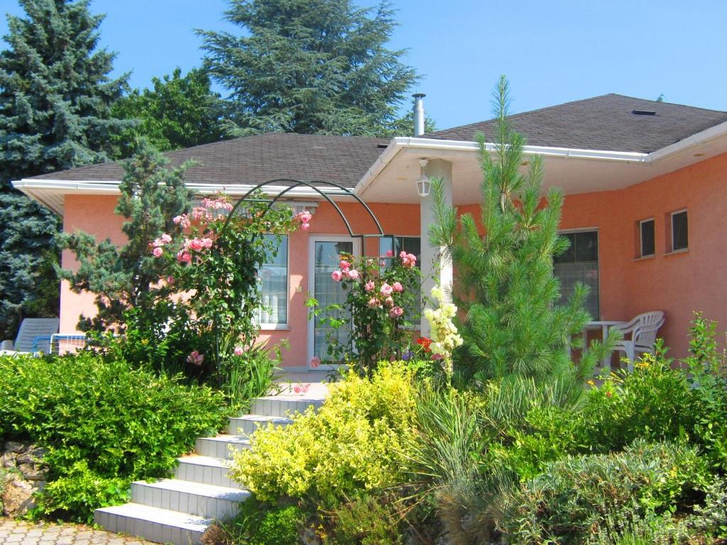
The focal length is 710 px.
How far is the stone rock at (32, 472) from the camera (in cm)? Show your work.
Opposite edges: (19, 471), (43, 474)
Real size ≈ 23.2 cm
Apparent size = √((43 - 19)² + (474 - 471)²) = 24 px
Distance = focal length × real size / apparent size = 710 × 23.2 / 24 = 686.3 cm
